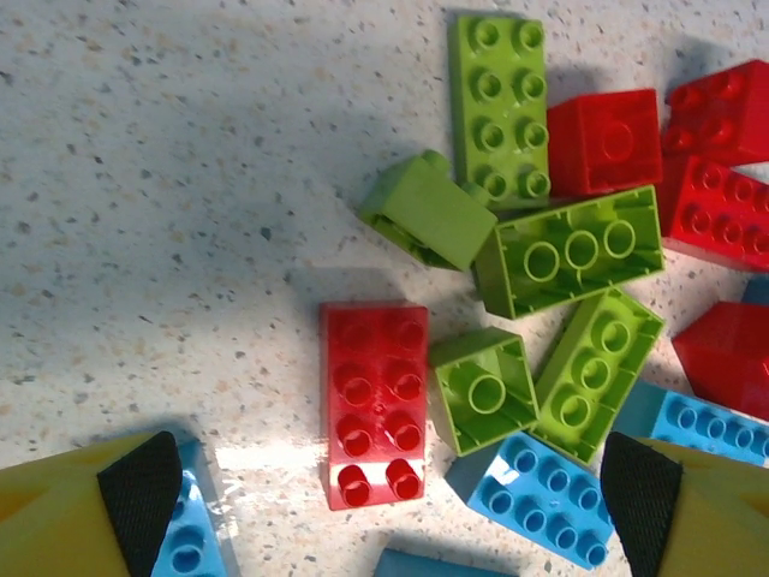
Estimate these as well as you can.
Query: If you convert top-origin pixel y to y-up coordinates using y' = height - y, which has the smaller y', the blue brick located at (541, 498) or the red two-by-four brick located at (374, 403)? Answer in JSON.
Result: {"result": "the blue brick"}
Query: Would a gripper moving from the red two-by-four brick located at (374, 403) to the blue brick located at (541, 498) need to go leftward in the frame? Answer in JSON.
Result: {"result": "no"}
